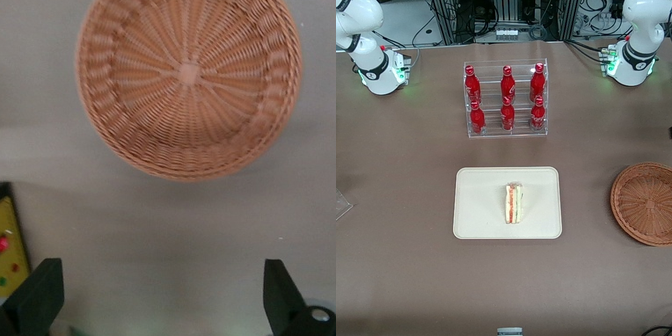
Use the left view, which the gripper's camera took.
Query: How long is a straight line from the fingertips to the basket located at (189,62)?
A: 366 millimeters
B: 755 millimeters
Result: A
